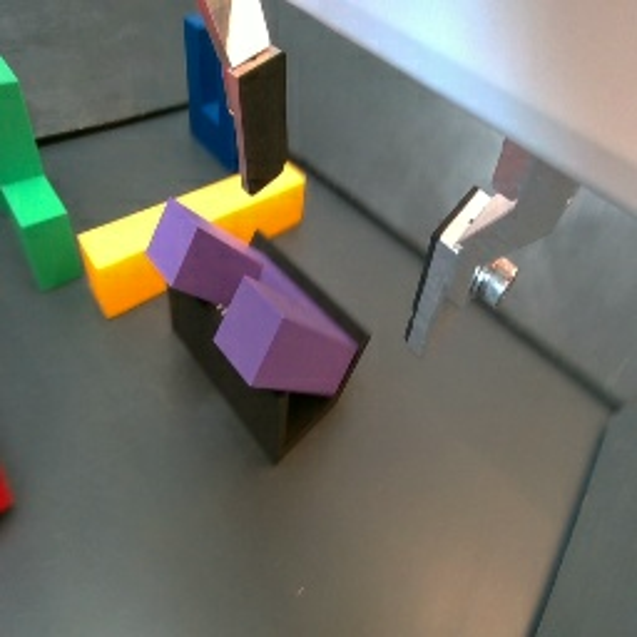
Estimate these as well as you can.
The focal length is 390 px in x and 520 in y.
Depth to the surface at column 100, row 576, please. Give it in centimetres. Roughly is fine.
Roughly 19 centimetres from the viewpoint.

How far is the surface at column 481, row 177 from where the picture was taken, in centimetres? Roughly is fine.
It's roughly 38 centimetres from the lens.

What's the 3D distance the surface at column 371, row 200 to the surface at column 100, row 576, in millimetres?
About 348 millimetres, straight-line.

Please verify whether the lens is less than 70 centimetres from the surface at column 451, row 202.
yes

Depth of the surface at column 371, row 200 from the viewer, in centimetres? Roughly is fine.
It's 43 centimetres away.

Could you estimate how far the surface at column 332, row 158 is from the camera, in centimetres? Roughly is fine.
The depth is 45 centimetres.

